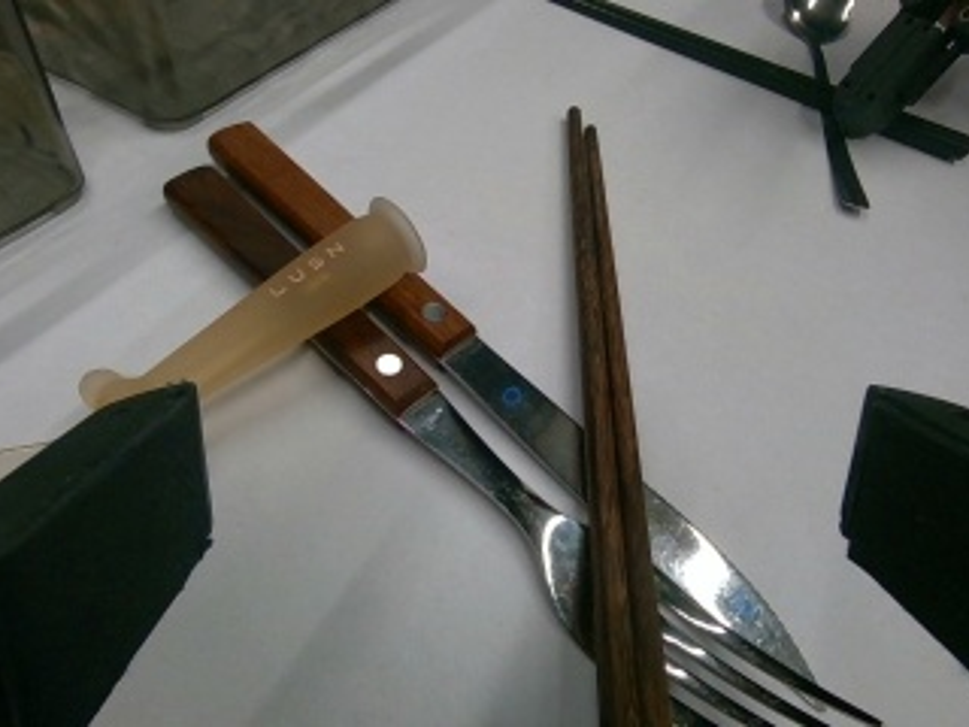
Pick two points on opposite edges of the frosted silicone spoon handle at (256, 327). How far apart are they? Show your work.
Physical span ≈ 1.4 cm
Endpoints: (240, 300), (275, 357)
Apparent span = √((275 − 240)² + (357 − 300)²) = 67 px
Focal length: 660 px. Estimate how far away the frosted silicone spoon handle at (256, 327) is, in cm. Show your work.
Distance = focal length × physical span ÷ apparent span = 660 × 1.4 ÷ 67 = 13.8 cm
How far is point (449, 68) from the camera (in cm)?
25.3
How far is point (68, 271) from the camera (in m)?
0.17
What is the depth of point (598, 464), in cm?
14.5
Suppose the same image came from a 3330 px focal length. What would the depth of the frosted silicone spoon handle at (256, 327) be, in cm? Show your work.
Distance = focal length × physical span ÷ apparent span = 3330 × 1.4 ÷ 67 = 69.6 cm
